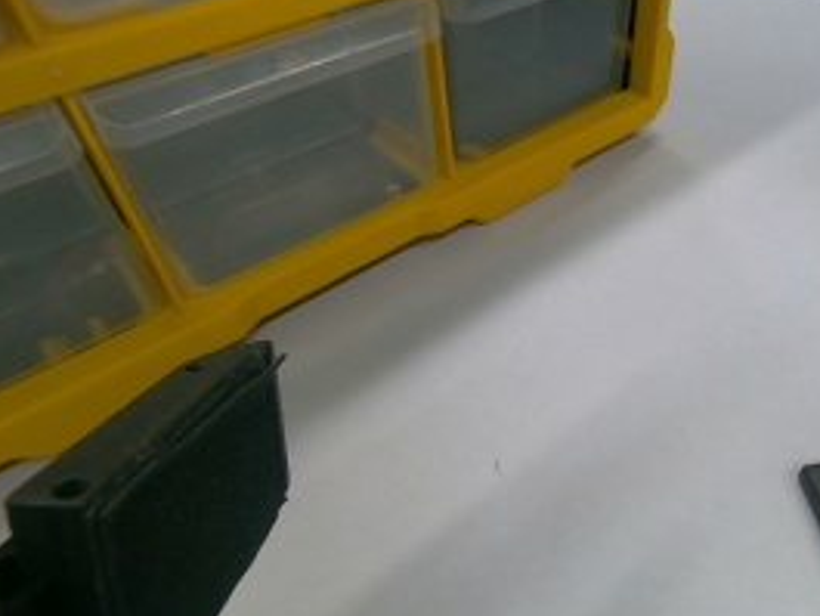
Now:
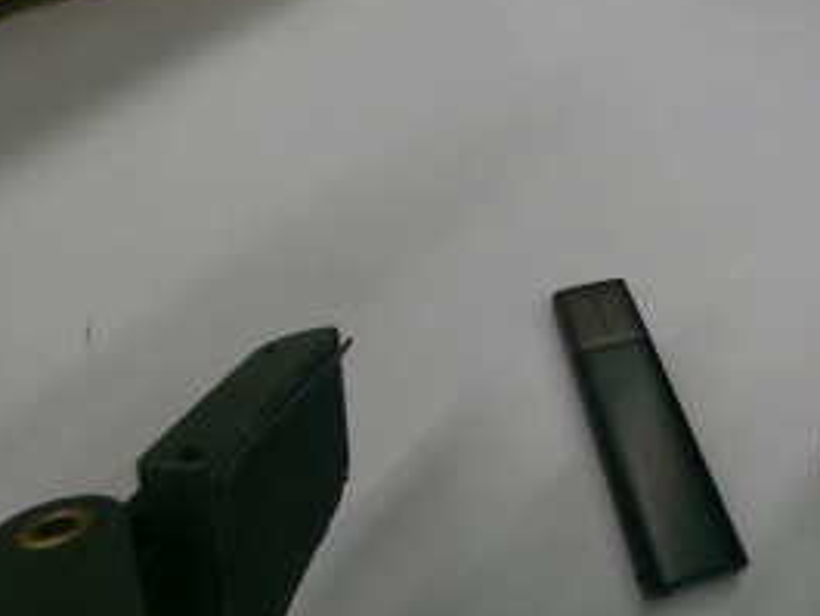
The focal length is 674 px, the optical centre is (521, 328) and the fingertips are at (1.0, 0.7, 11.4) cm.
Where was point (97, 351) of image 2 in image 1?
[505, 479]
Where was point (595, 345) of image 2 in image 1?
out of view
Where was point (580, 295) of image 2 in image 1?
out of view
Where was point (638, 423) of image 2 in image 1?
out of view
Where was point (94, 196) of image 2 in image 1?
[484, 375]
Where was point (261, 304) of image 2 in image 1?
[605, 458]
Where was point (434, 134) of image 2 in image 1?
[699, 348]
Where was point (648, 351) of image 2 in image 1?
out of view
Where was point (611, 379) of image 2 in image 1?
out of view
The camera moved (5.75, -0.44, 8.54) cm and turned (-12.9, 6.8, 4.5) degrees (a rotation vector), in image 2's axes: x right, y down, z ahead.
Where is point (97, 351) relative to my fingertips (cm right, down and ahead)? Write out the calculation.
Same point in image 1: (505, 479)
Lens distortion: small
Corrected for the turn = (505, 479) rotated by (12.9, -6.8, -4.5) degrees = (431, 329)
Parallax in x = 431 - 97 = 334 px
Pixels from centre = 431 - 521 = -90 px
Depth = (focal length × move right - pixels from centre × move ahead) / parallax = (674 × 5.75 - (-90) × 8.54) / 334 = (3875.5 - (-768.6)) / 334 = 4644.1 / 334 = 13.9 cm
Right of the camera = (x - centre x) × depth / focal length = (97 - 521) × 13.9 / 674 = -8.7 cm
Down from the camera = (y - centre y) × depth / focal length = (351 - 328) × 13.9 / 674 = 0.5 cm
Offset = (right, down, depth) - fingertips = (-8.7, 0.5, 13.9) - (1.0, 0.7, 11.4) = (-9.7, -0.2, 2.5) cm
Between the fingers? no
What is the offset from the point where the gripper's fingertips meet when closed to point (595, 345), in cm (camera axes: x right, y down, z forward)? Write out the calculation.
Same point in image 1: out of view, so can't triangulate
Estimated depth ≈ 13.2 cm
Right of the camera = (x - centre x) × depth / focal length = (595 - 521) × 13.2 / 674 = 1.4 cm
Down from the camera = (y - centre y) × depth / focal length = (345 - 328) × 13.2 / 674 = 0.3 cm
Offset = (right, down, depth) - fingertips = (1.4, 0.3, 13.2) - (1.0, 0.7, 11.4) = (0.4, -0.4, 1.8) cm
Between the fingers? no
